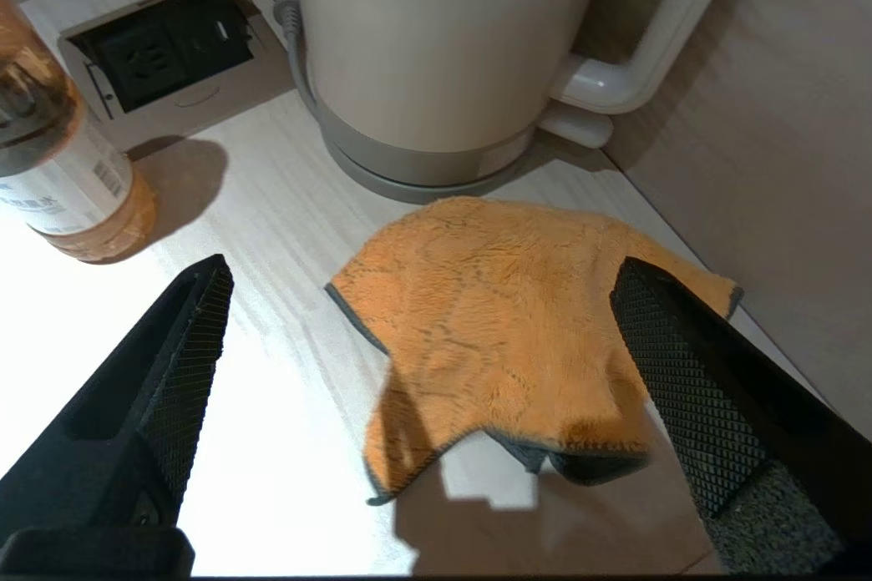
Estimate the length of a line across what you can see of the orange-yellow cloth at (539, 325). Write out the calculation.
Actual span ≈ 12.2 cm
Endpoints: (517, 203), (562, 452)
Span in the image = √((562 − 517)² + (452 − 203)²) = 253 px
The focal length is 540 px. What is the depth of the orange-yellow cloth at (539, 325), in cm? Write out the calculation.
Distance = focal length × actual span / span in the image = 540 × 12.2 / 253 = 26.0 cm
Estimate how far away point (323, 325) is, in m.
0.297
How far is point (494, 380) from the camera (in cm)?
24.9
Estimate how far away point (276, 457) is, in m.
0.271
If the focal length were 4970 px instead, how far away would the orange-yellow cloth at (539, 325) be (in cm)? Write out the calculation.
Distance = focal length × actual span / span in the image = 4970 × 12.2 / 253 = 239.7 cm
